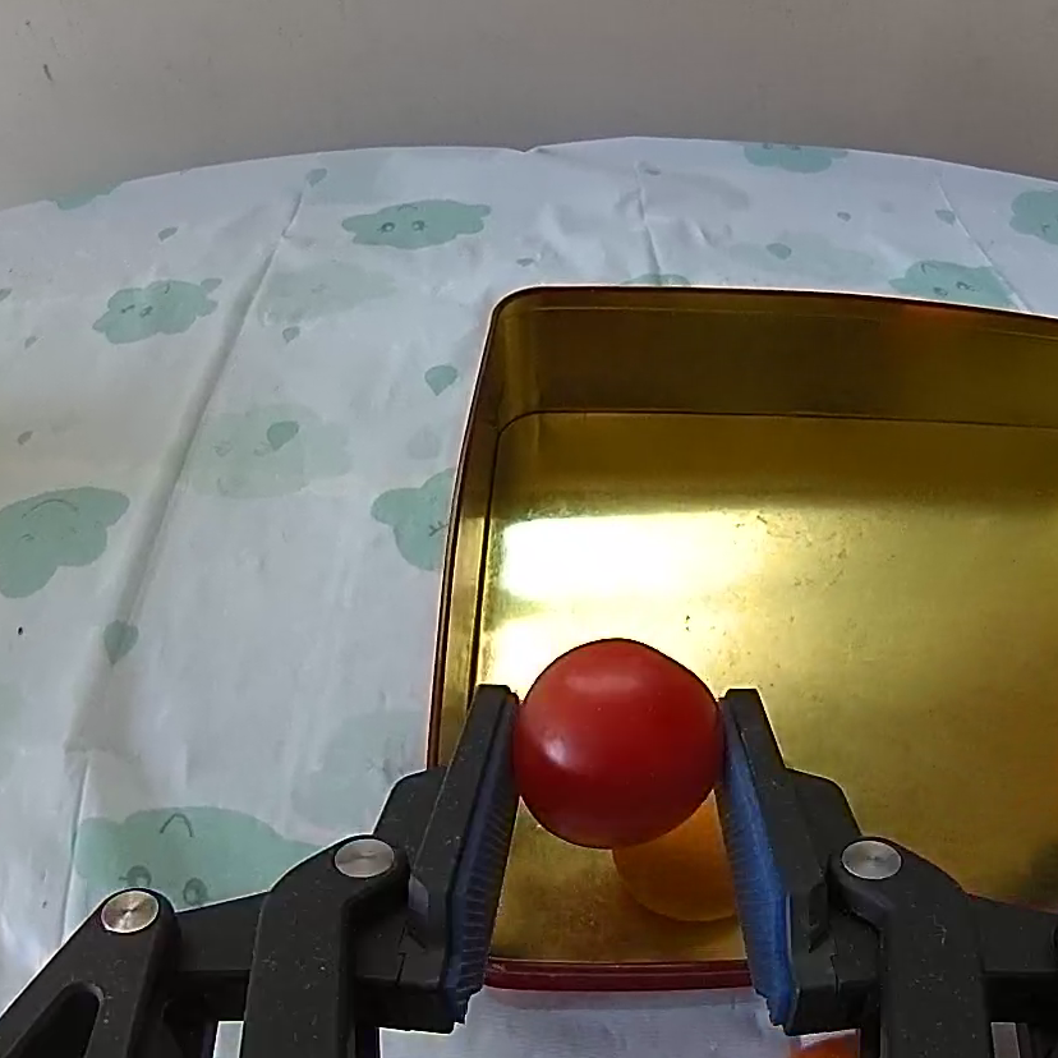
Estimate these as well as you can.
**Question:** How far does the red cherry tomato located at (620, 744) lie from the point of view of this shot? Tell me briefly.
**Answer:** The red cherry tomato located at (620, 744) appears at a camera distance of 10.2 cm.

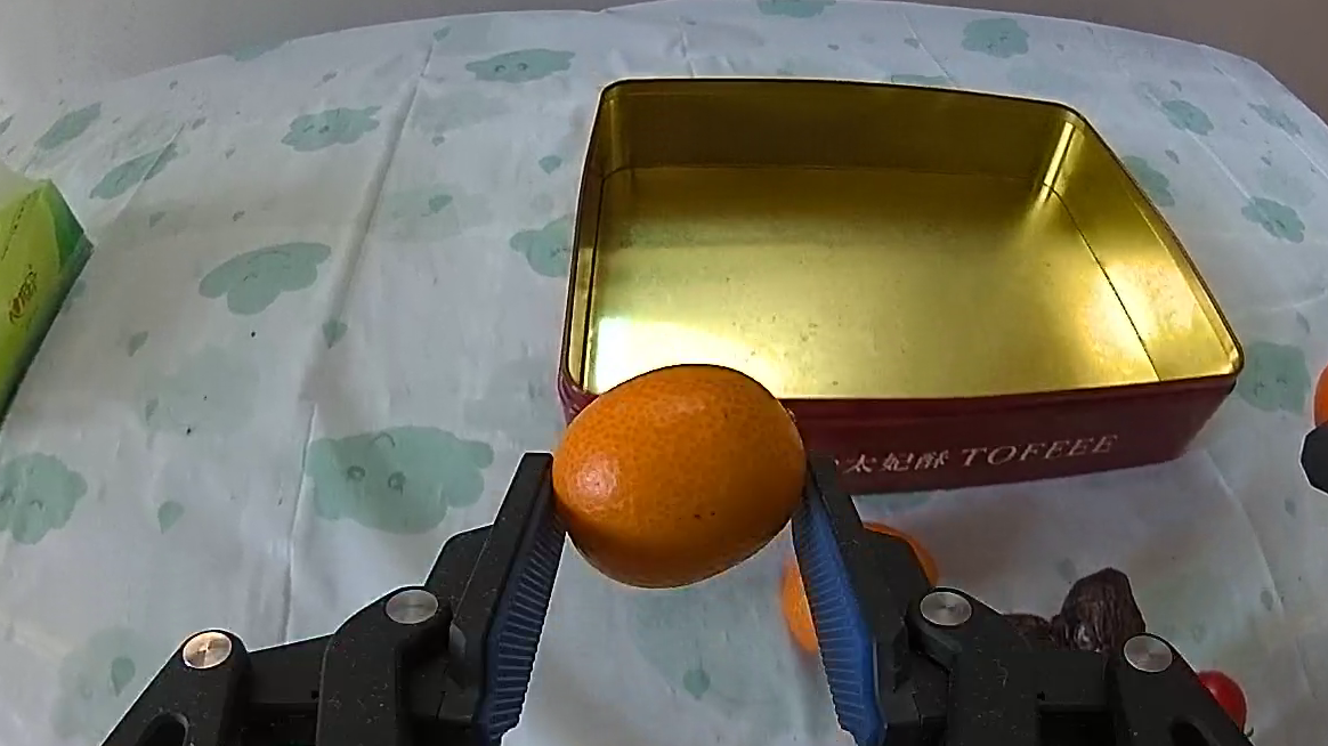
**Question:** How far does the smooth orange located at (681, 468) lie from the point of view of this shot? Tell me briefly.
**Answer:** The smooth orange located at (681, 468) appears at a camera distance of 9.9 cm.

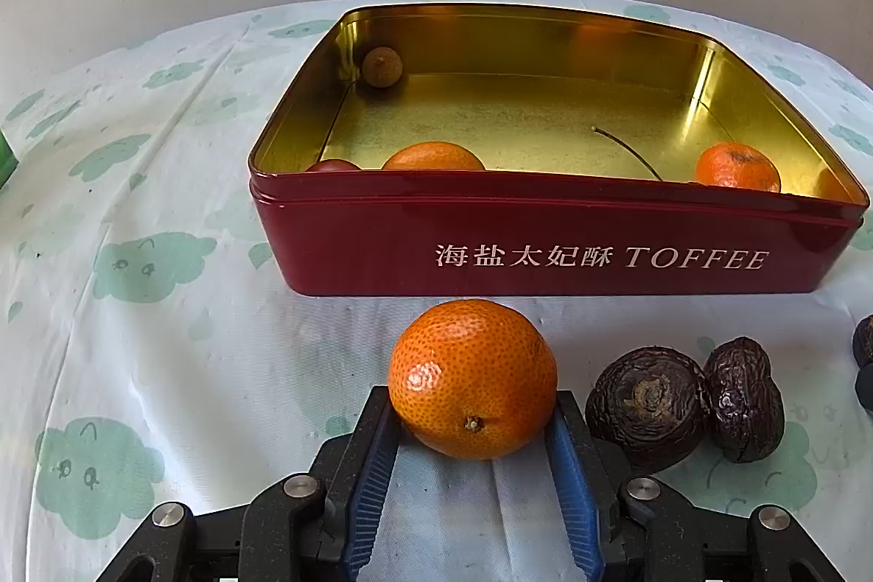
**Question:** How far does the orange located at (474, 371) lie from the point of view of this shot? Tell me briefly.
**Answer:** The orange located at (474, 371) appears at a camera distance of 9.9 cm.

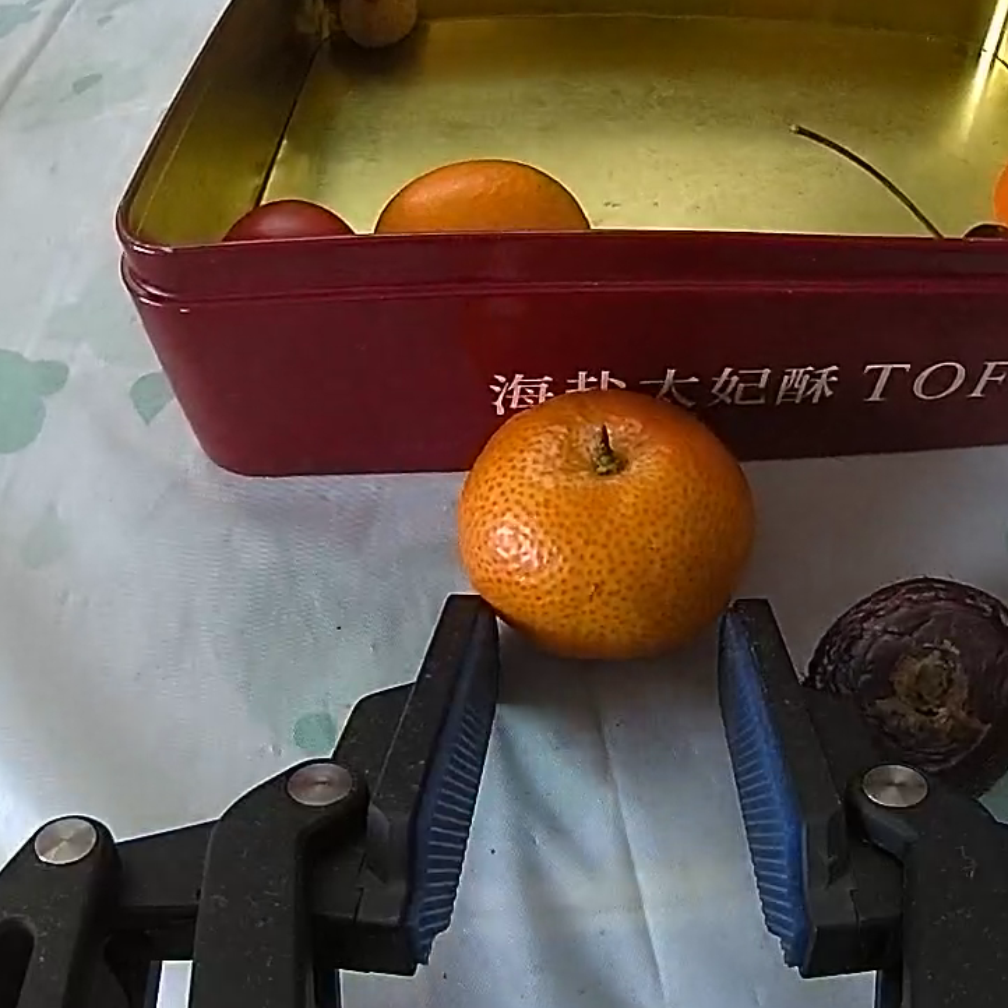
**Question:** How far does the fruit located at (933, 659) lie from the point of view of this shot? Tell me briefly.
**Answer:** The fruit located at (933, 659) appears at a camera distance of 10.6 cm.

